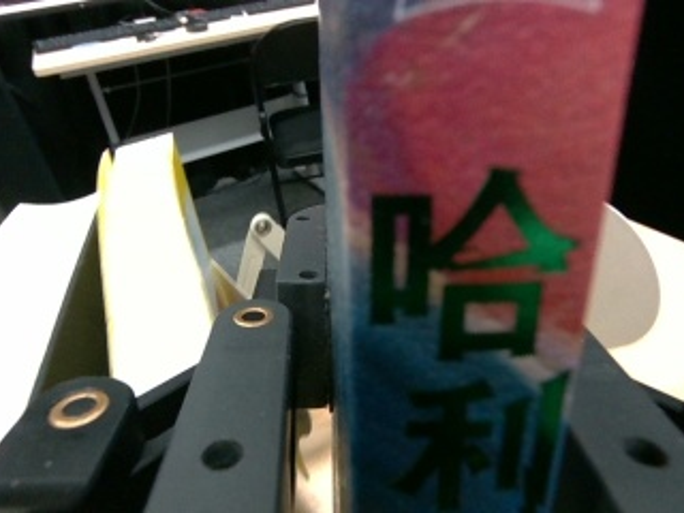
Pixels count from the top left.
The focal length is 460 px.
[INFO] the red book at <469, 257> depth from viewpoint (m): 0.04
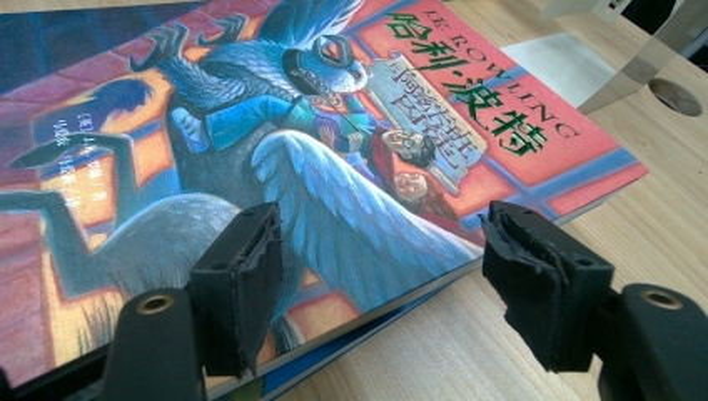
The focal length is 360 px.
[INFO] the cream metal bookend rack at <635, 57> depth from viewpoint (m): 0.22
